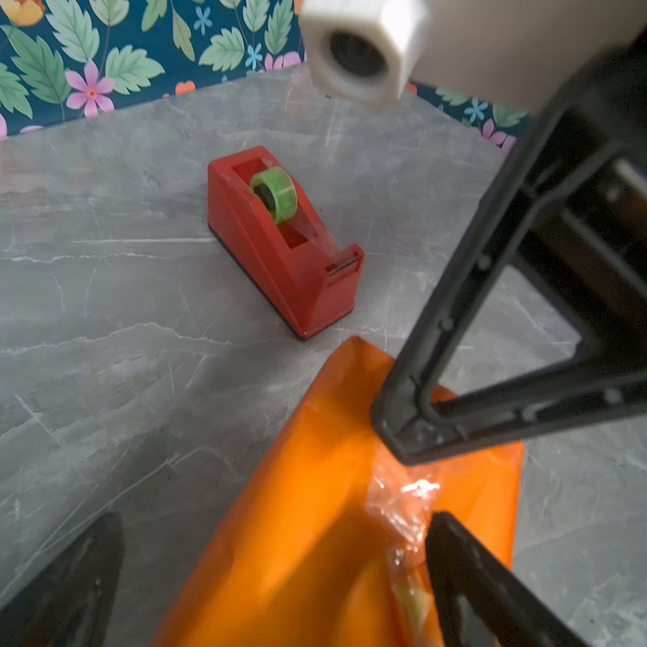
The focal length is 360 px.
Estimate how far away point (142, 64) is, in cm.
45.4
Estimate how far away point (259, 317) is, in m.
0.307
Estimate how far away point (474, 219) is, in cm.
8.2
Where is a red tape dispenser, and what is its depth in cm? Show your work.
Position in the image: (265, 221)
Opposite edges: (219, 158), (347, 314)
Size in the image = √((347 − 219)² + (314 − 158)²) = 202 px
Real size ≈ 16.4 cm
Distance = focal length × real size / size in the image = 360 × 16.4 / 202 = 29.2 cm
